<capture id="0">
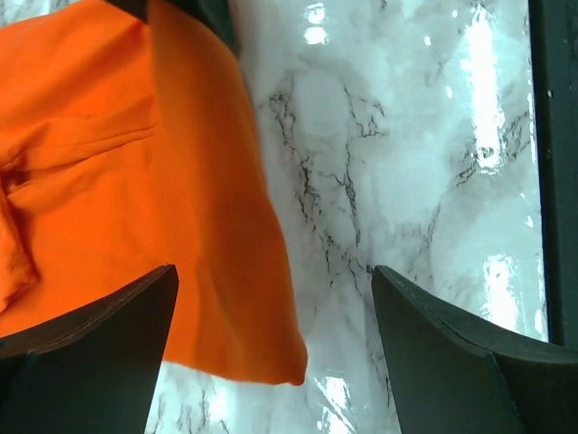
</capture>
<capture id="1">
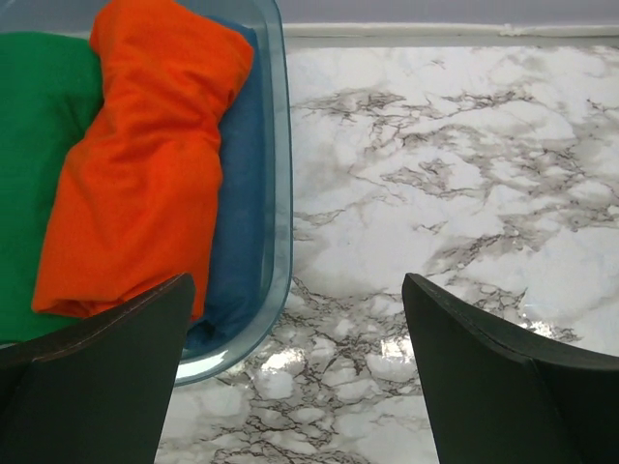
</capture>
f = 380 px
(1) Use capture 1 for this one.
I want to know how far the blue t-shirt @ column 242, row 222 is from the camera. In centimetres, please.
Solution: 28.2 cm or so.
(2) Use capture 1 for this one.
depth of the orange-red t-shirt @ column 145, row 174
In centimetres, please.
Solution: The depth is 22.9 cm.
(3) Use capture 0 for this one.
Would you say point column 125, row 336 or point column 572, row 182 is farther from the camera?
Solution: Point column 572, row 182 is further.
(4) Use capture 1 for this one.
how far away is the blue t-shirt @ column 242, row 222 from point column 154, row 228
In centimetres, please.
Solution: Looks like 7.7 cm.
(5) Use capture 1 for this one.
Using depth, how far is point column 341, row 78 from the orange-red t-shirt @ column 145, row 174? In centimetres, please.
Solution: About 25.7 cm apart.
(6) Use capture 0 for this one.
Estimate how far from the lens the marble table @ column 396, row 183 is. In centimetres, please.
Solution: The depth is 17.5 cm.
